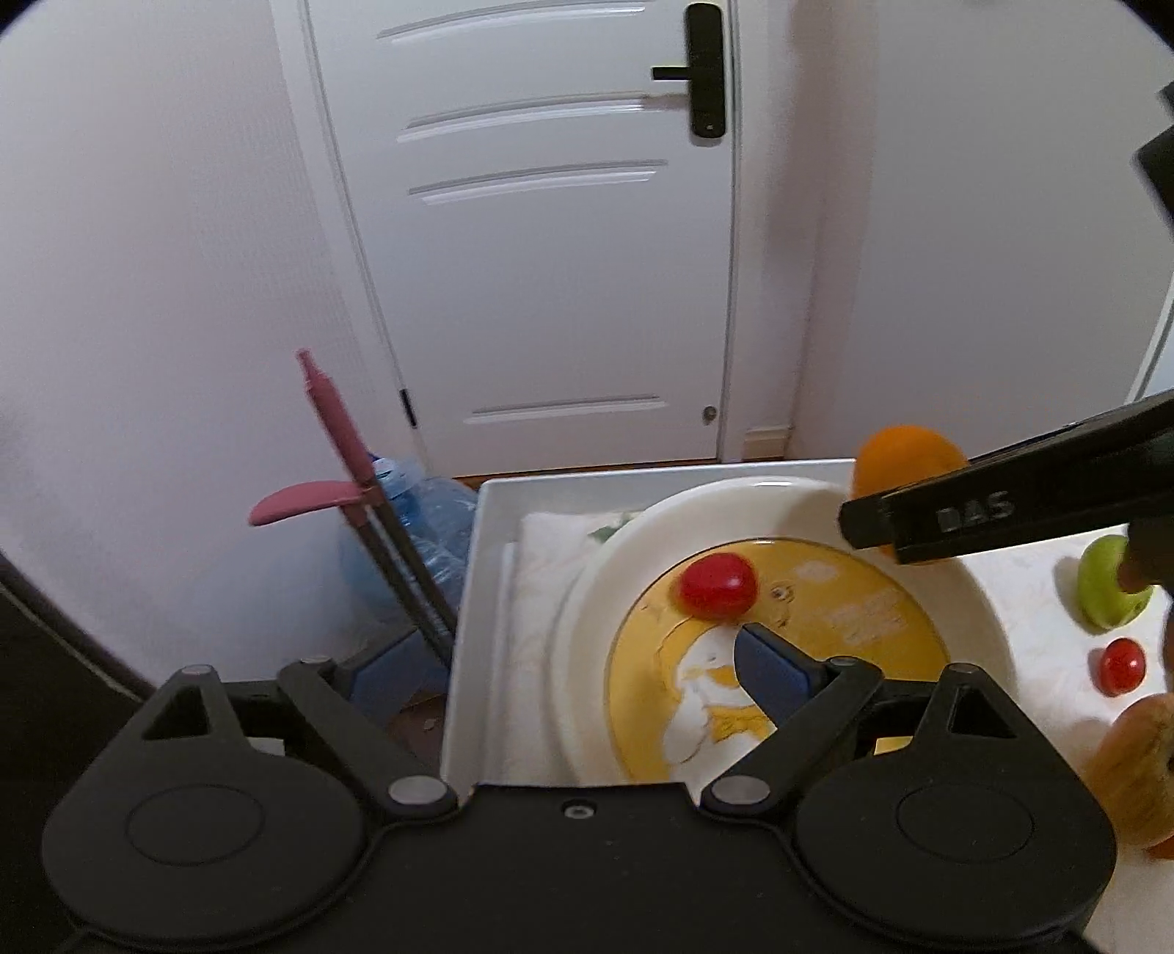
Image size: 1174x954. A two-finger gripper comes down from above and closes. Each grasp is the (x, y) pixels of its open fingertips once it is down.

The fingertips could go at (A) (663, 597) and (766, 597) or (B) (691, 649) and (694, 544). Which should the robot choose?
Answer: A

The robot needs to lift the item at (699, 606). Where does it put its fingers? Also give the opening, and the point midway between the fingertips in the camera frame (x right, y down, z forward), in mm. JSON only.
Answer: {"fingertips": [[666, 576], [765, 612]], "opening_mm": 49, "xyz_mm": [62, 39, 243]}

